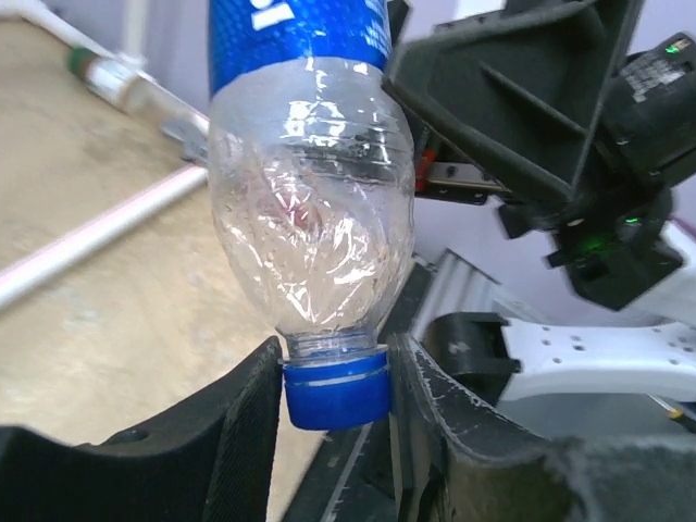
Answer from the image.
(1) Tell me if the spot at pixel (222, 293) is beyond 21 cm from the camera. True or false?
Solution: True.
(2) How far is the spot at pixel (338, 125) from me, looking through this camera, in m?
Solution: Estimated at 0.123 m.
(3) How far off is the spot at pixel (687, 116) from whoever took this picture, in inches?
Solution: About 8.5 in.
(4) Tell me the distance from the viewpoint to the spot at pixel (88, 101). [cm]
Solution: Roughly 62.8 cm.
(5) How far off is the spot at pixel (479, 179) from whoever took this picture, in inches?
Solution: 8.4 in or so.
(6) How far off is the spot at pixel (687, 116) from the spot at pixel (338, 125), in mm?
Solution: About 191 mm.
